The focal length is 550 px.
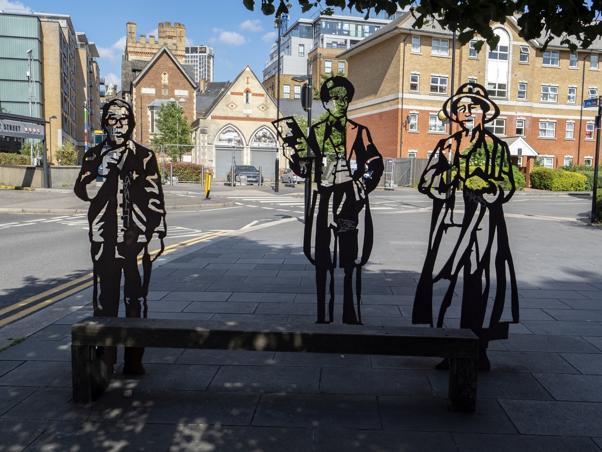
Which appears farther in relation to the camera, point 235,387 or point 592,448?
point 235,387

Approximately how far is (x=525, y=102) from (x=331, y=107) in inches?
772

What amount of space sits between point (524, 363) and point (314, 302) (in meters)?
2.47

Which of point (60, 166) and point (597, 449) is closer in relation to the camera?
point (597, 449)

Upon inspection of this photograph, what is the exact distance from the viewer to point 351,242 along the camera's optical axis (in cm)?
477

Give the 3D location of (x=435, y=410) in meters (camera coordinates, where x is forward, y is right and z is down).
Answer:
(3.52, 0.86, 1.18)

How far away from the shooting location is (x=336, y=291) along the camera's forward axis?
6.85 meters

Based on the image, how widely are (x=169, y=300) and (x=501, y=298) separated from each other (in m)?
3.63

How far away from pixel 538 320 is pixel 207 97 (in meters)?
71.0

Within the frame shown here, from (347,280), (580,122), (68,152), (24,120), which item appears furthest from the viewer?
(580,122)

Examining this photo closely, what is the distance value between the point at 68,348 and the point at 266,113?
181ft

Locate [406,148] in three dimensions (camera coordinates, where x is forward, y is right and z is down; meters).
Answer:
(43.66, 8.38, -6.15)

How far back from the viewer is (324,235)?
486 centimetres

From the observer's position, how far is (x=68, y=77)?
70.6 m

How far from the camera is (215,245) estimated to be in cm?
1088

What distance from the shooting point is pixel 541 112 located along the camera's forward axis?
154ft

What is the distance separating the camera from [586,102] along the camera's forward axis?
15.2 m

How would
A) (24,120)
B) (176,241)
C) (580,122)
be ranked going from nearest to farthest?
(176,241) < (24,120) < (580,122)

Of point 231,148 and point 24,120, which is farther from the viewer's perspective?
point 231,148

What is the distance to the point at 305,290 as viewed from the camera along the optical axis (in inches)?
268

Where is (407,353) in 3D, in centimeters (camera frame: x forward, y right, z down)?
(356, 69, 83)

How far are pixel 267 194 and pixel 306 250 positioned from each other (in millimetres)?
25907

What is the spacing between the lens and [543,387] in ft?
12.7
